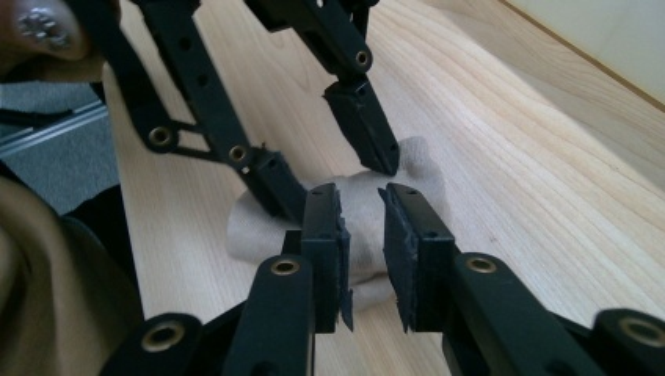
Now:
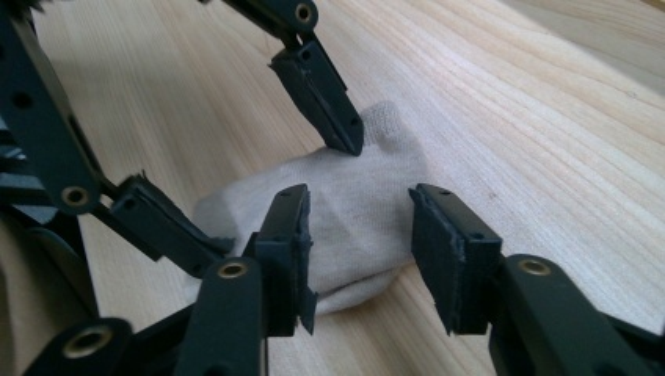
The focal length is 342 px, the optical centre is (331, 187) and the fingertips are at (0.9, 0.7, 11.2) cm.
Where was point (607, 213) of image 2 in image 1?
[586, 266]
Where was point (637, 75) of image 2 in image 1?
[620, 152]
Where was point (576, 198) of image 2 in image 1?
[562, 250]
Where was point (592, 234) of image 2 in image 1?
[572, 281]
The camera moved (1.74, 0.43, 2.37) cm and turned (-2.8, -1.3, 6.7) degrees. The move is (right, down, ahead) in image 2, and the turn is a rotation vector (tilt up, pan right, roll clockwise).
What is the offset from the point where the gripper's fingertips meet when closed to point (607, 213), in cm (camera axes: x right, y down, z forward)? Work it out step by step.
In image 1: (586, 266)
Lens distortion: small
With the camera's turn undone = (586, 266) rotated by (2.8, 1.3, -6.7) degrees = (603, 219)
Disparity in y = 219 - 213 = 6 px, too small to triangulate
Depth ≈ 12.2 cm
Right of the camera = (x - centre x) × depth / focal length = (607 - 331) × 12.2 / 342 = 9.8 cm
Down from the camera = (y - centre y) × depth / focal length = (213 - 187) × 12.2 / 342 = 0.9 cm
Offset = (right, down, depth) - fingertips = (9.8, 0.9, 12.2) - (0.9, 0.7, 11.2) = (8.9, 0.2, 1.0) cm
Between the fingers? no
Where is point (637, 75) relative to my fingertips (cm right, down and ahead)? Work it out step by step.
In image 1: (620, 152)
Lens distortion: small
With the camera's turn undone = (620, 152) rotated by (2.8, 1.3, -6.7) degrees = (629, 99)
Disparity in y = 99 - 75 = 24 px
Pixels from centre = 99 - 187 = -88 px
Depth = (focal length × move down - pixels from centre × move ahead) / disparity = (342 × 0.43 - (-88) × 2.37) / 24 = (147.06 - (-208.56)) / 24 = 355.62 / 24 = 14.8 cm
Right of the camera = (x - centre x) × depth / focal length = (637 - 331) × 14.8 / 342 = 13.2 cm
Down from the camera = (y - centre y) × depth / focal length = (75 - 187) × 14.8 / 342 = -4.8 cm
Offset = (right, down, depth) - fingertips = (13.2, -4.8, 14.8) - (0.9, 0.7, 11.2) = (12.3, -5.5, 3.6) cm
Between the fingers? no
